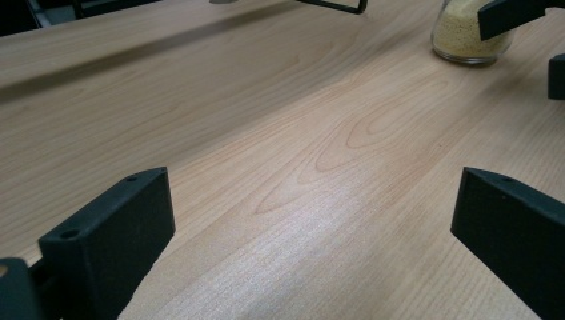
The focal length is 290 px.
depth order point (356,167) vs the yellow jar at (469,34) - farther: the yellow jar at (469,34)
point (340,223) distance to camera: 17.3 centimeters
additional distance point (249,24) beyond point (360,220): 27.4 centimeters
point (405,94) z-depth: 28.3 centimeters
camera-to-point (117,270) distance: 6.5 centimeters
